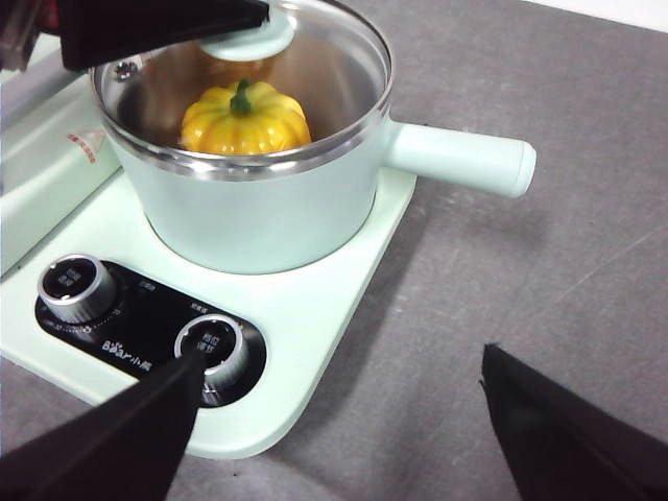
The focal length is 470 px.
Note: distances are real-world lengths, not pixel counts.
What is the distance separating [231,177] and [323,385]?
15.0 centimetres

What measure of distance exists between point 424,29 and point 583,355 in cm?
41.4

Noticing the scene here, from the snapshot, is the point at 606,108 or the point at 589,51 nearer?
the point at 606,108

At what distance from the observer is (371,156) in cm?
25.0

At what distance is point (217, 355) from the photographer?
0.228m

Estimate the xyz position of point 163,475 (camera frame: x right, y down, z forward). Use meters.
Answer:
(-0.038, 0.048, 0.100)

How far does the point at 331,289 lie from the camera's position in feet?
0.898

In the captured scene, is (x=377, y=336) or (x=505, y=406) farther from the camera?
(x=377, y=336)

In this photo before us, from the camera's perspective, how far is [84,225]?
0.293 meters

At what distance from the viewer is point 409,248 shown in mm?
364

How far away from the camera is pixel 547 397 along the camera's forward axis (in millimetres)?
92

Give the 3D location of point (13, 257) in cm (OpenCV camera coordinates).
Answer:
(-18.7, 0.5, 26.8)

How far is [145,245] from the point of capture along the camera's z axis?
28.8 centimetres

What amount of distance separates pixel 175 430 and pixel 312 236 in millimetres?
167

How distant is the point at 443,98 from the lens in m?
0.478

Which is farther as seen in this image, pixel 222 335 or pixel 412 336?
pixel 412 336

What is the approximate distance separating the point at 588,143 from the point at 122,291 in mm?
414

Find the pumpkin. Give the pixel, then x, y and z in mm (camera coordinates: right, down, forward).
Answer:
(247, 117), at (-57, -80, 285)
